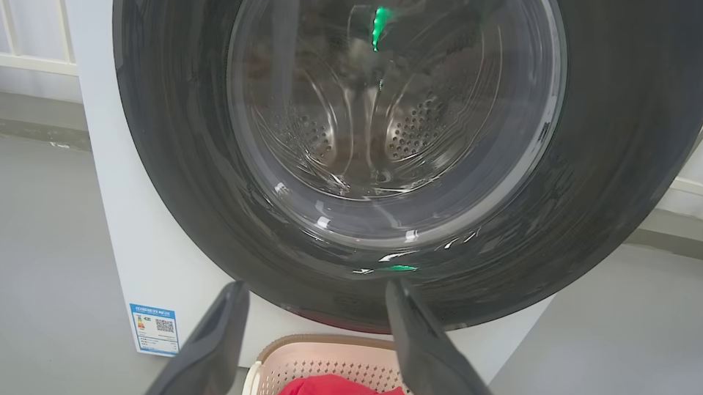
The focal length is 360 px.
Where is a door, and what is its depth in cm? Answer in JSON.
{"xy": [177, 160], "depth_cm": 35.5}
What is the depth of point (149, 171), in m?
0.364
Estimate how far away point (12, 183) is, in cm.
92.5
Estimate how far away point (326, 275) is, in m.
0.416
